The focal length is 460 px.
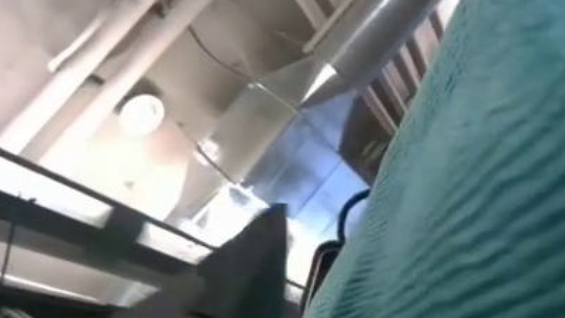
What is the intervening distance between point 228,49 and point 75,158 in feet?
2.69

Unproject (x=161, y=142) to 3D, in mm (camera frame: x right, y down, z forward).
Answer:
(-551, -77, 2192)

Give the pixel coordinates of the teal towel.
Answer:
(558,189)

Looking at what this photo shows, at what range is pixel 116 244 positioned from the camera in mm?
1323

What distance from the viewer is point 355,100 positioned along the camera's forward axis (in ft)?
7.86

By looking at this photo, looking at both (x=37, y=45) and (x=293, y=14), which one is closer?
(x=37, y=45)

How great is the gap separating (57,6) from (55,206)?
2.985 ft

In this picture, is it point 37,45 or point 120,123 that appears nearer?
point 37,45

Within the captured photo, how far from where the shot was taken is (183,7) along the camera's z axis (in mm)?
2009

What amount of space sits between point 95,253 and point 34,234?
16.6cm

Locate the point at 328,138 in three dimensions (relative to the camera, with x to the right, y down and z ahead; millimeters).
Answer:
(249, -108, 2403)

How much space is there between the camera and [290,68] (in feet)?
7.63

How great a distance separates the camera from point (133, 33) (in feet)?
6.43

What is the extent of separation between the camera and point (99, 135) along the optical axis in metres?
2.05

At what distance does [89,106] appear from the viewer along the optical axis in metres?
1.97

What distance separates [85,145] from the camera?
2029mm

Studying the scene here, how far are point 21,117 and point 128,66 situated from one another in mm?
438
